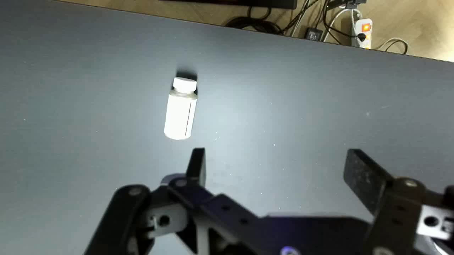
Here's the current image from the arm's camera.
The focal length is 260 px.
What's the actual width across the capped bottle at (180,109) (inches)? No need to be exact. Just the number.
2
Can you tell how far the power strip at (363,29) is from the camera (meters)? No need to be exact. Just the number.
1.24
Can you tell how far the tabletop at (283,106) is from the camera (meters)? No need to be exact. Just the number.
0.51
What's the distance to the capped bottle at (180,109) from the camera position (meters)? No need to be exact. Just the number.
0.47
